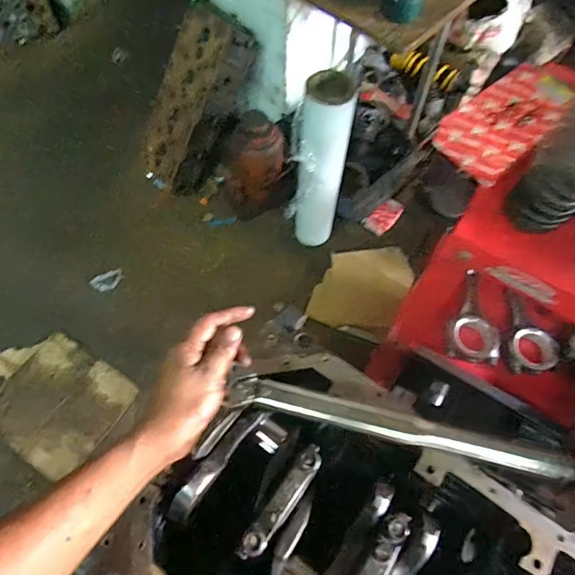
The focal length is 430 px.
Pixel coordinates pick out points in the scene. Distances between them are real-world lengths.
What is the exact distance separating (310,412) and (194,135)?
101.5 cm

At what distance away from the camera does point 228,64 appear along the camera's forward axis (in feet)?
3.580

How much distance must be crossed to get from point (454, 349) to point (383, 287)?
45.1 centimetres

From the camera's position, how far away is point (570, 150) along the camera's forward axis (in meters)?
0.387

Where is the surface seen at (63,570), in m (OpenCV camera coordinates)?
(-0.151, 0.190, 0.290)

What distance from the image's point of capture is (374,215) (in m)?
1.310

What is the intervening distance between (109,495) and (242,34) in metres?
1.060

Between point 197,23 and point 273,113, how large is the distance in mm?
312

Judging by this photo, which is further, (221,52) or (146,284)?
(146,284)

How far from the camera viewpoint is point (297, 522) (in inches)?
16.53

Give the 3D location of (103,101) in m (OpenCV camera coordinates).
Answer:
(-0.865, -0.875, 2.027)

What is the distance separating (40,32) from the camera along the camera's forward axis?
1712 mm

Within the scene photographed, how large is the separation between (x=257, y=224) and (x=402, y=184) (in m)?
0.445

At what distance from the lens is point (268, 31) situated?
1090mm

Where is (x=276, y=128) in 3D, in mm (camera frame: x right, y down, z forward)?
(-29, -413, 1122)

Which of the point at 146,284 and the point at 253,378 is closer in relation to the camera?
the point at 253,378

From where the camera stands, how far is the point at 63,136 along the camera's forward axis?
2044 millimetres

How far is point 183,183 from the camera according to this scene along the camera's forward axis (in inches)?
51.46

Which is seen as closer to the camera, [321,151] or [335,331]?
[321,151]

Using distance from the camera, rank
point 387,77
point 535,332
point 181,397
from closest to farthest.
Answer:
point 181,397, point 535,332, point 387,77

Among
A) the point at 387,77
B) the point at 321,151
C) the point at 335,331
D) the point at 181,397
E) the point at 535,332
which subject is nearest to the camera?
the point at 181,397

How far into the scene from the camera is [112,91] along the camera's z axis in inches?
78.76

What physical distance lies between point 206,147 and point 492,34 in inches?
33.16
